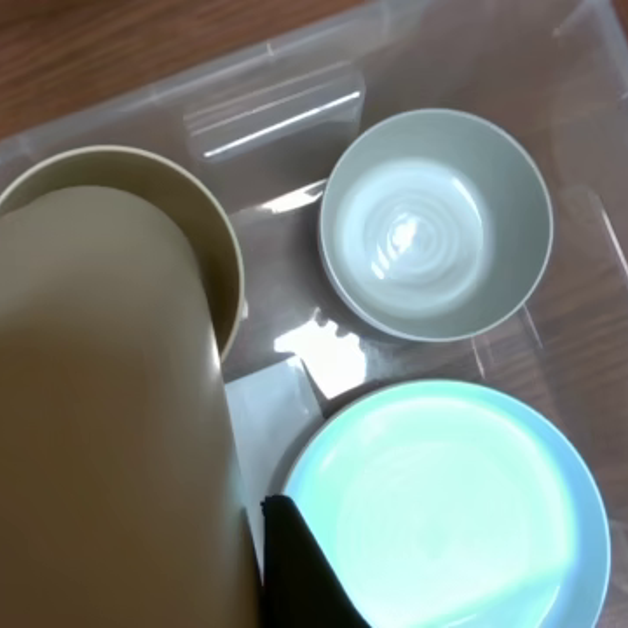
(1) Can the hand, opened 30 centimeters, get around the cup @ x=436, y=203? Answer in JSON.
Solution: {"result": true}
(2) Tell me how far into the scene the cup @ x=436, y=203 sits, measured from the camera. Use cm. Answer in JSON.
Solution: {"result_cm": 33.4}
